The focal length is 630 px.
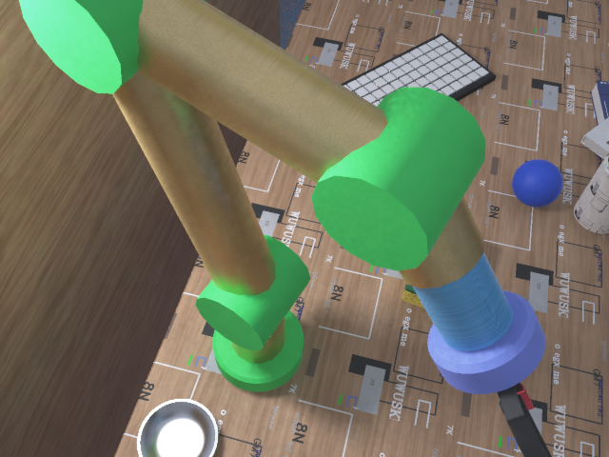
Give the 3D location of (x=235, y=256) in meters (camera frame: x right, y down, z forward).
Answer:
(-0.061, 0.025, 0.561)

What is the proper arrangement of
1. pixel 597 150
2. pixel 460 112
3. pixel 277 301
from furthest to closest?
pixel 597 150 → pixel 277 301 → pixel 460 112

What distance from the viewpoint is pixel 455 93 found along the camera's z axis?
1.005 metres

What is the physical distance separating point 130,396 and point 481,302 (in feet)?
2.845

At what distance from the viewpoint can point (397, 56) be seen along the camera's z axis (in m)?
1.051

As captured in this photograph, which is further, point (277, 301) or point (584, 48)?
point (584, 48)

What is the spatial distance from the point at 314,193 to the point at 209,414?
40.1 cm

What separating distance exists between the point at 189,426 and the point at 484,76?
2.316 feet

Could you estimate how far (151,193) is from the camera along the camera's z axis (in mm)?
1020

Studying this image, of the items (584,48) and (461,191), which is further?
(584,48)

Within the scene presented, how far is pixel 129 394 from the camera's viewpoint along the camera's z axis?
44.62 inches

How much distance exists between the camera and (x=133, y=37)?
0.389 meters

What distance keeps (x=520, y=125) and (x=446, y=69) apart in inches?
5.96

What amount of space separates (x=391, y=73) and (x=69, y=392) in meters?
0.687

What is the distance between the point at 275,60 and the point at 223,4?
83.1 cm

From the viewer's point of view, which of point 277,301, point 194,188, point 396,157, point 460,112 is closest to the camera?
point 396,157

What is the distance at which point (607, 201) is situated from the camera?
0.819m

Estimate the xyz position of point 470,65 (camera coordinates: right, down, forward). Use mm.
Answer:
(272, -268, 1039)

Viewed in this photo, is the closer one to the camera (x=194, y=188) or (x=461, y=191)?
(x=461, y=191)

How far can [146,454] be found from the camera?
686 millimetres

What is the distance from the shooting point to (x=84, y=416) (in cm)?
95.5

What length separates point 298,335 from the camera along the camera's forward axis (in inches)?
29.25

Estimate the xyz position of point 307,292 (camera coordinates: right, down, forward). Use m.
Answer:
(0.004, 0.083, 0.815)
